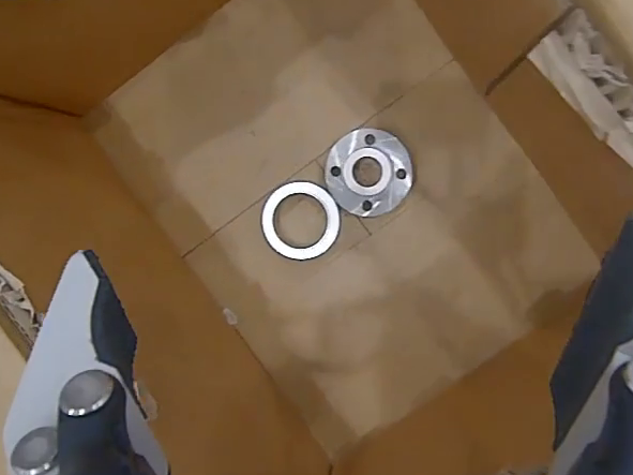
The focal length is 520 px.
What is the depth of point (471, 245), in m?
0.338
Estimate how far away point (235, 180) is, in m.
0.336
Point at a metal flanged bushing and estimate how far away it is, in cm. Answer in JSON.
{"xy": [367, 176], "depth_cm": 33.7}
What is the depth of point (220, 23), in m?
0.330
